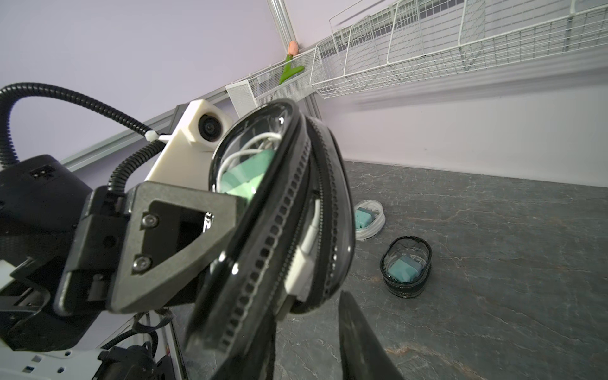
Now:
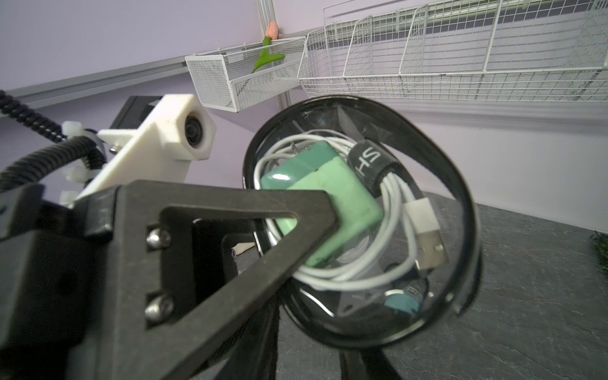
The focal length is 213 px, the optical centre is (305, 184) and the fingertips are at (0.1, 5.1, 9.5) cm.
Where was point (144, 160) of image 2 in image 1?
[179, 155]
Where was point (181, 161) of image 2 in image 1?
[206, 152]
